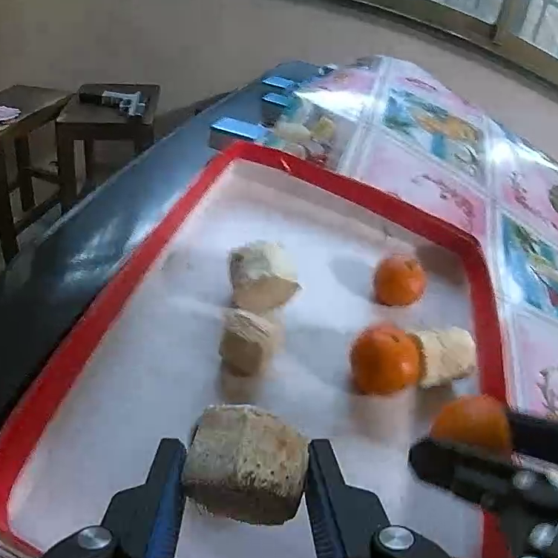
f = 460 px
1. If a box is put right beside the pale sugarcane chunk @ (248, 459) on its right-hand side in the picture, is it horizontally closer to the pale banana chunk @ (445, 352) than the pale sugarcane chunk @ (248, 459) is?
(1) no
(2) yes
2
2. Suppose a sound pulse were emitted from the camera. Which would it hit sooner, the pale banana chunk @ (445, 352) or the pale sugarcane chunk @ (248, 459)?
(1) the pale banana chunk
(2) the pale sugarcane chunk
2
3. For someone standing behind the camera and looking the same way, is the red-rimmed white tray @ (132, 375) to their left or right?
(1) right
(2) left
2
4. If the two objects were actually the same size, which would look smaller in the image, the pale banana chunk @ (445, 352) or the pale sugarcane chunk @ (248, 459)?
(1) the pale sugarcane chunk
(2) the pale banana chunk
2
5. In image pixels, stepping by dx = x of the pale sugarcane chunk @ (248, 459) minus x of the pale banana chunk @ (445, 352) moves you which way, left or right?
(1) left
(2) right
1
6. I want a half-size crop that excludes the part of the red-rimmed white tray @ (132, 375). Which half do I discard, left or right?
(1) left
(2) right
1
